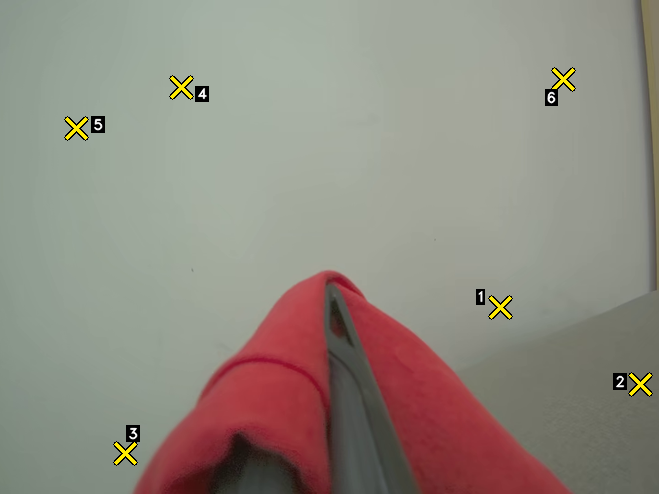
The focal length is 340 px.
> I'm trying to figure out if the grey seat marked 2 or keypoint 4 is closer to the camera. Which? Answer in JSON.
{"value": "grey seat marked 2"}
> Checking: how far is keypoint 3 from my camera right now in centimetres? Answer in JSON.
{"value_cm": 60.6}
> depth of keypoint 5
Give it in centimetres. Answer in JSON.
{"value_cm": 58.3}
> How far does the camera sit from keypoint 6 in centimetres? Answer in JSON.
{"value_cm": 89.7}
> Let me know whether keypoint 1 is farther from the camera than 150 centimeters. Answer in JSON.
{"value": false}
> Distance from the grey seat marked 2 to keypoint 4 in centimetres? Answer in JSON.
{"value_cm": 84.1}
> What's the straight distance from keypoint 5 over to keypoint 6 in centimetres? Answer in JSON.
{"value_cm": 112.4}
